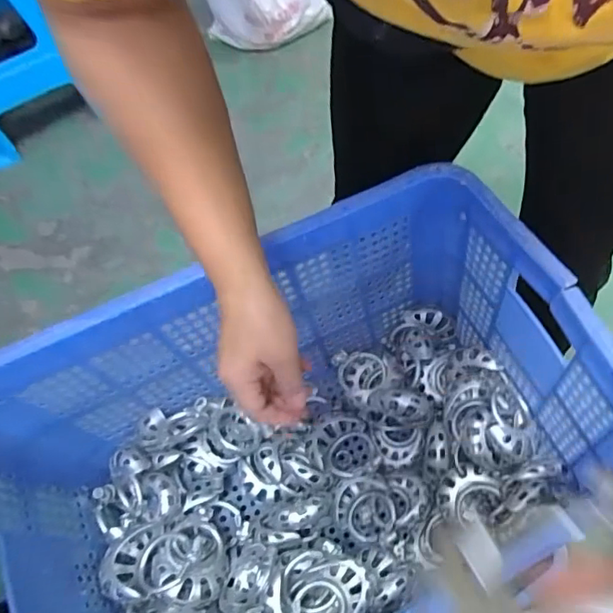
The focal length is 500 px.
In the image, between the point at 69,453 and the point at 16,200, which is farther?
the point at 16,200

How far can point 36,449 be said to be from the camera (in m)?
0.548

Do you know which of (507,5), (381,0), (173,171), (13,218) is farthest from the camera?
(13,218)

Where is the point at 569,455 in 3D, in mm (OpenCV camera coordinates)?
(282, 159, 473)

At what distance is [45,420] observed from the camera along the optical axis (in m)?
0.545

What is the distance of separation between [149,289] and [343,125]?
0.967 feet

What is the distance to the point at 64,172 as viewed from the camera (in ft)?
4.361

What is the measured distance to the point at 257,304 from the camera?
0.386 meters

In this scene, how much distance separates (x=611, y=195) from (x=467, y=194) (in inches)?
6.45

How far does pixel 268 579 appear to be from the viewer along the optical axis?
0.483 metres

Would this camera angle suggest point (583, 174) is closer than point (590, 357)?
No

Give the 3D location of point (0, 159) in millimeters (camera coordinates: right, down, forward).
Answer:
(-666, -311, 1377)

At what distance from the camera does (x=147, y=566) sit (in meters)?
0.549

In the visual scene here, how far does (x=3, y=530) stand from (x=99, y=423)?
139 millimetres

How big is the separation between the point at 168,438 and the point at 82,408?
0.106 m

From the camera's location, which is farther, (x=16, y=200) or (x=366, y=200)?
(x=16, y=200)

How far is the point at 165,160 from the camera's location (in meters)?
0.367

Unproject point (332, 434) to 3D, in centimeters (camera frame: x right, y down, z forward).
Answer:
(3.8, 16.9, 63.5)

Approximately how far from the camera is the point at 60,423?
1.824ft

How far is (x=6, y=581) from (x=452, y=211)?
50.9 centimetres

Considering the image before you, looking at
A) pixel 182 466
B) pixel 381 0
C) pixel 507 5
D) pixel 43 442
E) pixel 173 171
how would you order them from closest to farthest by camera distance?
pixel 507 5 → pixel 381 0 → pixel 173 171 → pixel 43 442 → pixel 182 466

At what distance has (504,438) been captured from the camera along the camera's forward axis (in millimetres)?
492

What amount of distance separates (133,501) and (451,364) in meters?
0.425
